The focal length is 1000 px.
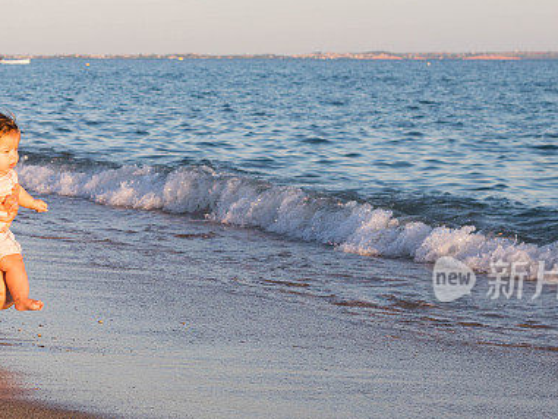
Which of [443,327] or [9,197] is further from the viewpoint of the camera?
[443,327]

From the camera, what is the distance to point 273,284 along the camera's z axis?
760cm

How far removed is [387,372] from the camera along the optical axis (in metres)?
5.05

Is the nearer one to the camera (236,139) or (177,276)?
(177,276)

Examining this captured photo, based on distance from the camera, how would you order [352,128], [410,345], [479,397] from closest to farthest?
1. [479,397]
2. [410,345]
3. [352,128]

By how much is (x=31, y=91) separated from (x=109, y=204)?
38.3 m

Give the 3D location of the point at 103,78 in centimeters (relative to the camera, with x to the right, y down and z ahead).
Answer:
(-1382, -1033, 7844)

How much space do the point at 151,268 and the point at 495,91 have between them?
47.3 meters

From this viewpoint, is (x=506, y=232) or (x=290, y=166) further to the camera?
(x=290, y=166)

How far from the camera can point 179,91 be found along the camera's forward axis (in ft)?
168

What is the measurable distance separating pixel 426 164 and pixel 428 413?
42.8 feet

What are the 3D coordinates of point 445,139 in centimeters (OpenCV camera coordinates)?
(364, -151, 2265)

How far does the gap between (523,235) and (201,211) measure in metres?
3.94

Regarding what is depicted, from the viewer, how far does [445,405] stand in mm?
4549

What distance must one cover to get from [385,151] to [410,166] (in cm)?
266

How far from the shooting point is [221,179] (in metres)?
13.0

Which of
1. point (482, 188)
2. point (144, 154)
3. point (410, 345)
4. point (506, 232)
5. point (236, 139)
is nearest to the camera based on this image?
point (410, 345)

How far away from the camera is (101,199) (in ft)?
43.0

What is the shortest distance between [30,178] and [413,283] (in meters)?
8.48

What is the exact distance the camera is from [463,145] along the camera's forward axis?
2139cm

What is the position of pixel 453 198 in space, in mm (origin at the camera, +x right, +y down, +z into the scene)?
(2155, -126, 12798)

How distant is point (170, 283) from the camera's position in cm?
724

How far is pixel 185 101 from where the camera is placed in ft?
131
